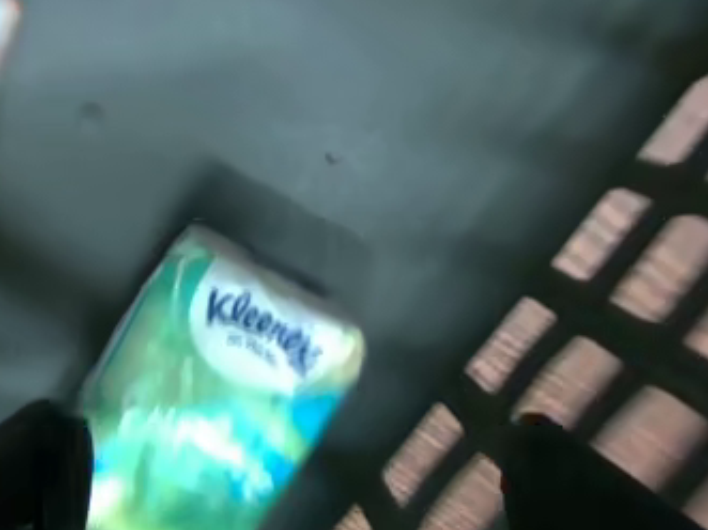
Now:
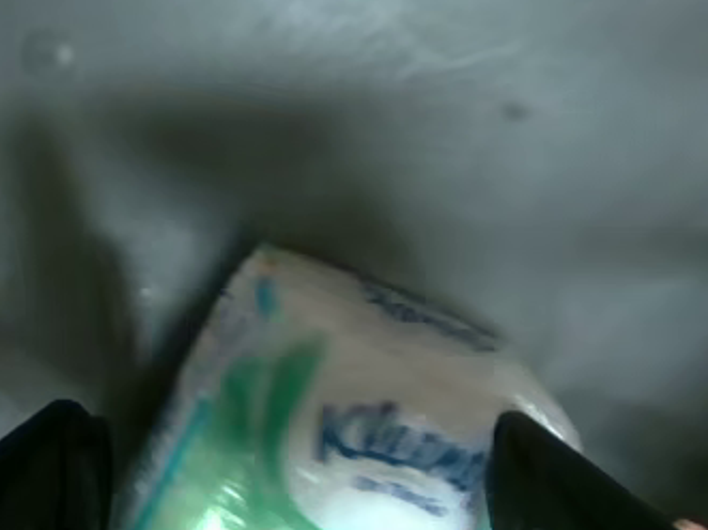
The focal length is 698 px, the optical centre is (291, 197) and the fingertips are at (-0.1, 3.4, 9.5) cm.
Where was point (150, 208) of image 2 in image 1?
[133, 203]
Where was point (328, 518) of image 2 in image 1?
[211, 354]
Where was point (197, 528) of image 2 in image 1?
[143, 354]
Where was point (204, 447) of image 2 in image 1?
[148, 311]
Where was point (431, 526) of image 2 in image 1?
[268, 369]
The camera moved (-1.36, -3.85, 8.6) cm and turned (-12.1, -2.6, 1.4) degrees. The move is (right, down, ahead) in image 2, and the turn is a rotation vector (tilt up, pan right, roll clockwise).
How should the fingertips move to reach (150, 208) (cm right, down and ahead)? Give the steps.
Match in image 1: (133, 203)
Lens distortion: small
Without the rotation = (133, 203) rotated by (12.1, 2.6, -1.4) degrees = (162, 58)
Parallax in y = 58 − 208 = -150 px
Pixels from centre = 58 − 197 = -139 px
Depth = (focal length × move down − pixels from centre × move ahead) ÷ parallax = (698 × (-3.85) − (-139) × 8.6) ÷ (-150) = (-2687.3 − (-1195.4)) ÷ (-150) = -1491.9 ÷ (-150) = 9.9 cm
Right of the camera = (x − centre x) × depth ÷ focal length = (150 − 291) × 9.9 ÷ 698 = -2.0 cm
Down from the camera = (y − centre y) × depth ÷ focal length = (208 − 197) × 9.9 ÷ 698 = 0.2 cm
Offset = (right, down, depth) − fingertips = (-2.0, 0.2, 9.9) − (-0.1, 3.4, 9.5) = (-1.9, -3.2, 0.4) cm
Is that point where the fingertips would close? no
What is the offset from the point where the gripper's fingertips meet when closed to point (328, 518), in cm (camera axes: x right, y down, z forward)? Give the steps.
Match in image 1: (211, 354)
Lens distortion: small
Without the rotation = (211, 354) rotated by (12.1, 2.6, -1.4) degrees = (247, 205)
Parallax in y = 205 − 518 = -313 px
Pixels from centre = 205 − 197 = 8 px
Depth = (focal length × move down − pixels from centre × move ahead) ÷ parallax = (698 × (-3.85) − 8 × 8.6) ÷ (-313) = (-2687.3 − 68.8) ÷ (-313) = -2756.1 ÷ (-313) = 8.8 cm
Right of the camera = (x − centre x) × depth ÷ focal length = (328 − 291) × 8.8 ÷ 698 = 0.5 cm
Down from the camera = (y − centre y) × depth ÷ focal length = (518 − 197) × 8.8 ÷ 698 = 4.0 cm
Offset = (right, down, depth) − fingertips = (0.5, 4.0, 8.8) − (-0.1, 3.4, 9.5) = (0.6, 0.6, -0.7) cm
Is that point where the fingertips would close? yes
